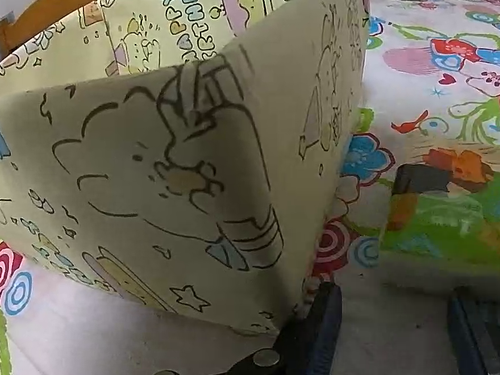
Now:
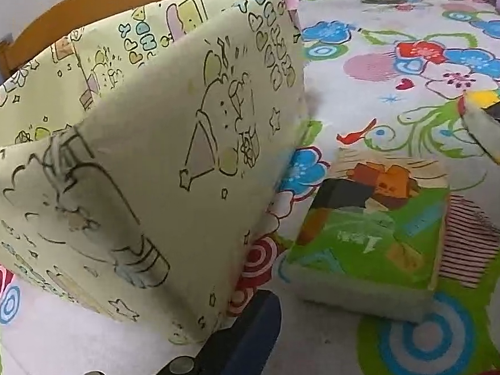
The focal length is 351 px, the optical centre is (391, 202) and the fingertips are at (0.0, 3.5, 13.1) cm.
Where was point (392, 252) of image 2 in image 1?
[486, 234]
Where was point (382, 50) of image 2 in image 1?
[418, 45]
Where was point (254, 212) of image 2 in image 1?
[329, 194]
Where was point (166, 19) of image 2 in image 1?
out of view
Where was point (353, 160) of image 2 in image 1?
[425, 146]
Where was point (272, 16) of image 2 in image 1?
out of view
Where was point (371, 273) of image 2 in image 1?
[471, 256]
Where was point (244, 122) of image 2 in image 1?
[336, 97]
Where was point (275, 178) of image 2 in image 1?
[340, 162]
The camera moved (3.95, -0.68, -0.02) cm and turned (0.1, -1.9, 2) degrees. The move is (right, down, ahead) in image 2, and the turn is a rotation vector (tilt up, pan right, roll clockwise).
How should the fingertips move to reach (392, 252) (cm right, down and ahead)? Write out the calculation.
Match in image 1: (486, 234)
Lens distortion: small
Without the rotation = (486, 234) rotated by (-0.1, 1.9, -2) degrees = (500, 231)
Parallax in x = 500 - 392 = 108 px
Pixels from centre = 500 - 391 = 109 px
Depth = (focal length * move right - pixels from centre * move ahead) / parallax = (351 * 3.95 - 109 * (-0.02)) / 108 = (1386.45 - (-2.18)) / 108 = 1388.63 / 108 = 12.9 cm
Right of the camera = (x - centre x) * depth / focal length = (392 - 391) * 12.9 / 351 = 0.0 cm
Down from the camera = (y - centre y) * depth / focal length = (252 - 202) * 12.9 / 351 = 1.8 cm
Offset = (right, down, depth) - fingertips = (0.0, 1.8, 12.9) - (0.0, 3.5, 13.1) = (0.0, -1.7, -0.2) cm
Between the fingers? maybe
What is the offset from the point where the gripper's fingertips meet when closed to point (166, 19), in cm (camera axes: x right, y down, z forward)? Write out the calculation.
Match in image 1: out of view, so can't triangulate
Depth ~ 15.9 cm
Right of the camera ~ -13.7 cm
Down from the camera ~ -11.2 cm
Offset = (right, down, depth) - fingertips = (-13.7, -11.2, 15.9) - (0.0, 3.5, 13.1) = (-13.7, -14.7, 2.8) cm
Between the fingers? no
